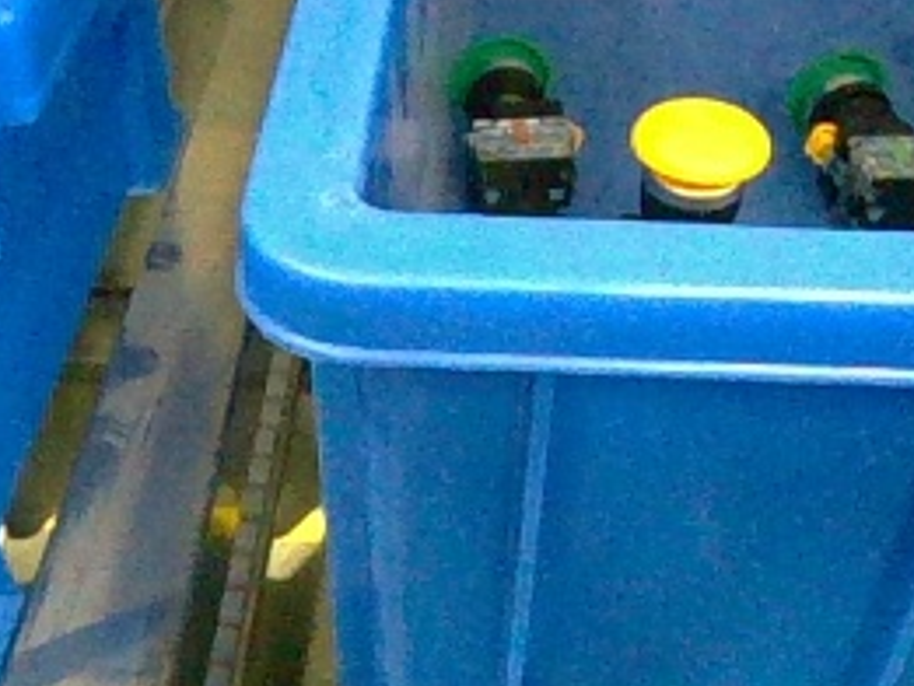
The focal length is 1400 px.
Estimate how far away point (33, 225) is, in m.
0.355
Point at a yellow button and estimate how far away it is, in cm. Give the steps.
Pixel: (695, 141)
Opposite edges: (632, 145), (772, 145)
Apparent size = 772 - 632 = 140 px
Actual size ≈ 4.3 cm
Depth = focal length · actual size / apparent size = 1400 · 4.3 / 140 = 43.0 cm
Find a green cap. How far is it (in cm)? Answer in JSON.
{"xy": [835, 71], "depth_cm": 53.1}
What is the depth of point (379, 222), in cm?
19.4
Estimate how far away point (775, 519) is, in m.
0.219
